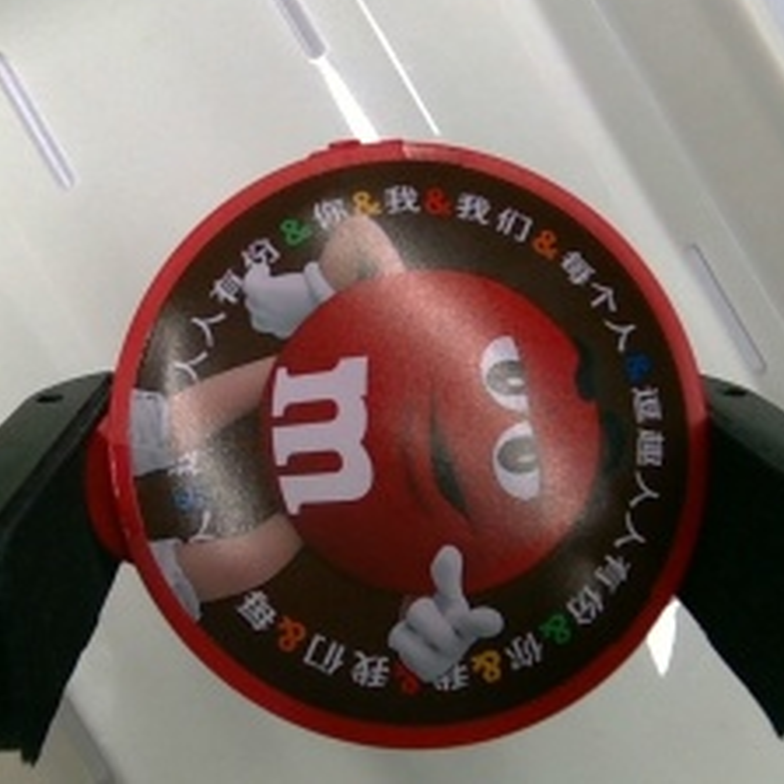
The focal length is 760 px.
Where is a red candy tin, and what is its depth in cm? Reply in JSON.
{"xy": [400, 446], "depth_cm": 8.0}
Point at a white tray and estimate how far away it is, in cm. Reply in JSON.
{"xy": [103, 138], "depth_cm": 17.3}
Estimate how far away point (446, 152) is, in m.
0.081
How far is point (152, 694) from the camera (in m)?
0.168
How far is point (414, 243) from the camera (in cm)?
8.1
